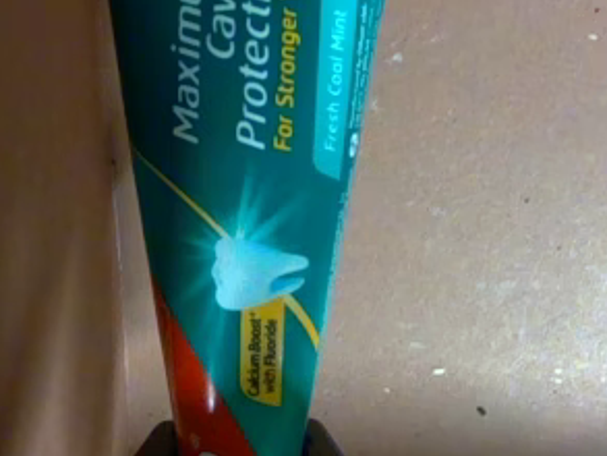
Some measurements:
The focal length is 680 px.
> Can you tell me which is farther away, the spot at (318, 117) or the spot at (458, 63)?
the spot at (458, 63)
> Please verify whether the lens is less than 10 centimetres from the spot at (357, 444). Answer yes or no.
no
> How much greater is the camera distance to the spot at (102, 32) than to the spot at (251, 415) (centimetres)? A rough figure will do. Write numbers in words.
five centimetres
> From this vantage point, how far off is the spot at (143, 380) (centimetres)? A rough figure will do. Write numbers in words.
fifteen centimetres
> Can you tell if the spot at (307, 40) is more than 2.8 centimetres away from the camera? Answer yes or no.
yes
